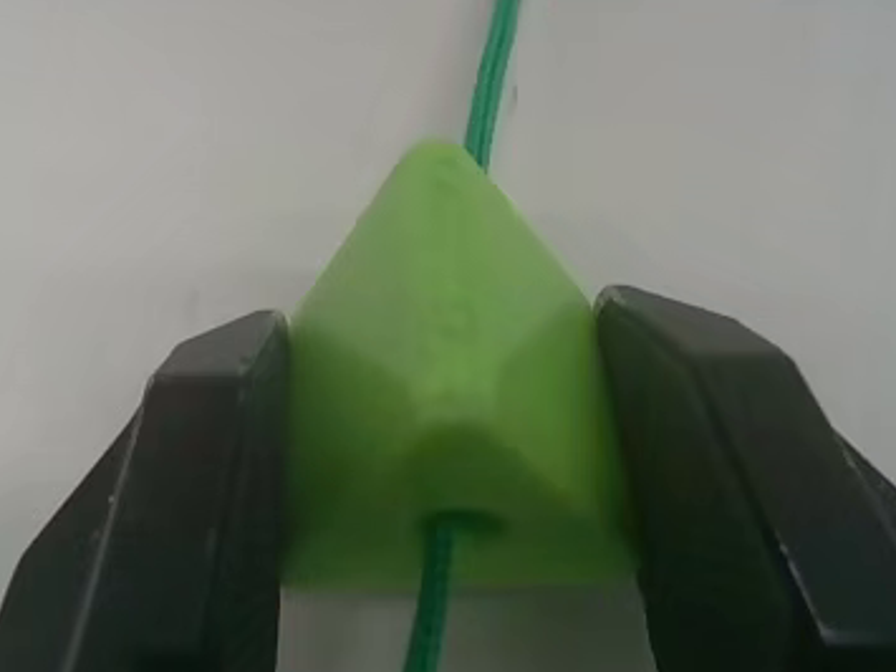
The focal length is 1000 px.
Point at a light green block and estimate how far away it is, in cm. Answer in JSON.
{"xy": [442, 397], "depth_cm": 7.6}
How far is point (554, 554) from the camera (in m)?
0.084
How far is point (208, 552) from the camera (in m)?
0.063
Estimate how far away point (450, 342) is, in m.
0.080
